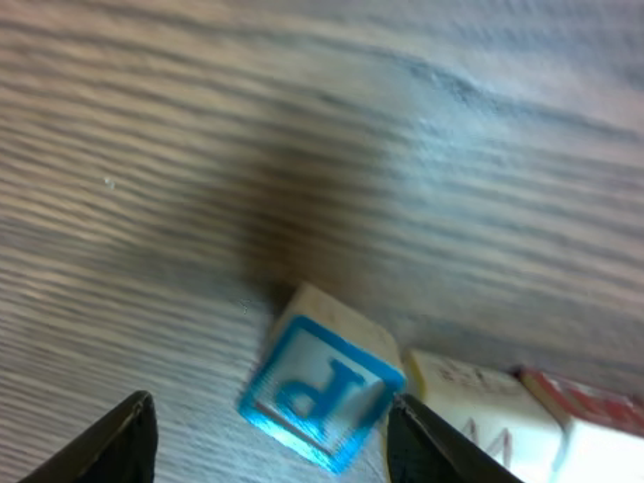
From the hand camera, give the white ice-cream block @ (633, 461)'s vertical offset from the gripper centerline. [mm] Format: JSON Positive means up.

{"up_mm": -8}

